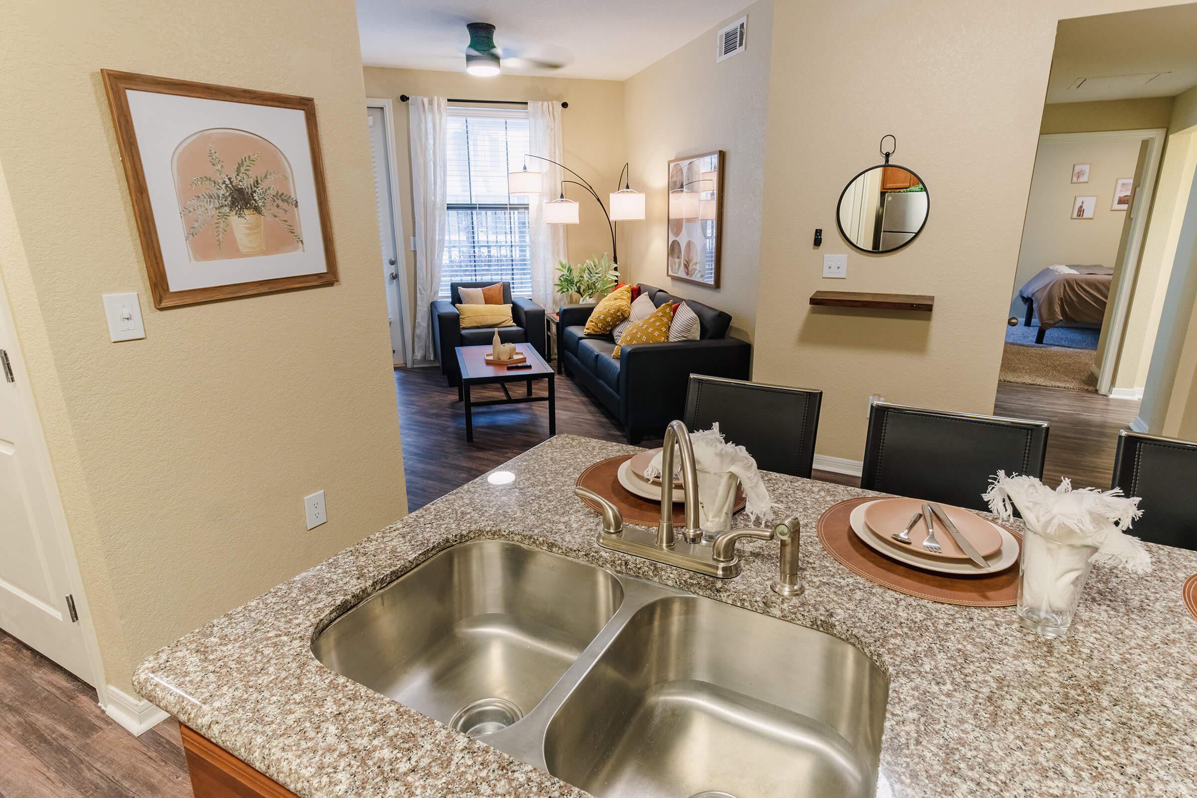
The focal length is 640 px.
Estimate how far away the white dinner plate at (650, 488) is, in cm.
139.3
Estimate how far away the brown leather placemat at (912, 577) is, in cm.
109.2
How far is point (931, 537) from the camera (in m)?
1.156
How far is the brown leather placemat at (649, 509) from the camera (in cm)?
138.9
